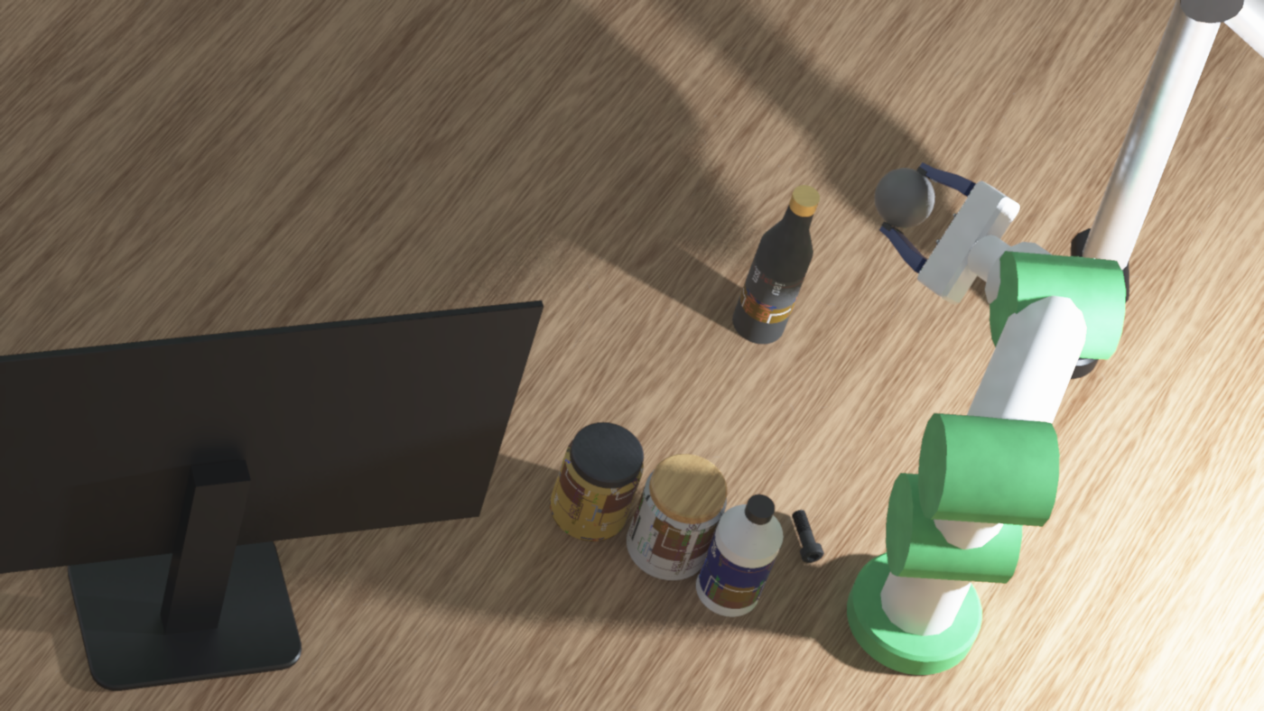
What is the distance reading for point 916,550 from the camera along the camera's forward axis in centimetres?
428.9

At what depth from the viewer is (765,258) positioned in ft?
14.972

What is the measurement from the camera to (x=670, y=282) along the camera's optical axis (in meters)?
4.694

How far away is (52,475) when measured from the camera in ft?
13.219

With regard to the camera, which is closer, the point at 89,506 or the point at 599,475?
the point at 89,506

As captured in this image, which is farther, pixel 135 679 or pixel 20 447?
pixel 135 679

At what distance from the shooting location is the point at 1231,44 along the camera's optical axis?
508.7 centimetres

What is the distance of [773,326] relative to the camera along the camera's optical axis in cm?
464.3

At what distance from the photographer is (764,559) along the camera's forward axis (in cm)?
436.2

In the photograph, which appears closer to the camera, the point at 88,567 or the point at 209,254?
the point at 88,567

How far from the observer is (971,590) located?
448.3 cm

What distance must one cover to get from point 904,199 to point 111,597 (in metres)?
0.984

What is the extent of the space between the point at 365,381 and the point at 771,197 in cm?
88.8

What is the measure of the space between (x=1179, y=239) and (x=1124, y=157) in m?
0.448

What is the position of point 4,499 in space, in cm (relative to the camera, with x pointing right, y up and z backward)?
(-60.6, -13.9, -404.1)

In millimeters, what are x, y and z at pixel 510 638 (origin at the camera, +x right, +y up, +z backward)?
(-127, -295, -4371)

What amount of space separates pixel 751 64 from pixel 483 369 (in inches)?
37.31

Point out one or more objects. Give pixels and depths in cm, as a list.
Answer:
- jar [677,517]: 436.3 cm
- bottle [740,558]: 435.7 cm
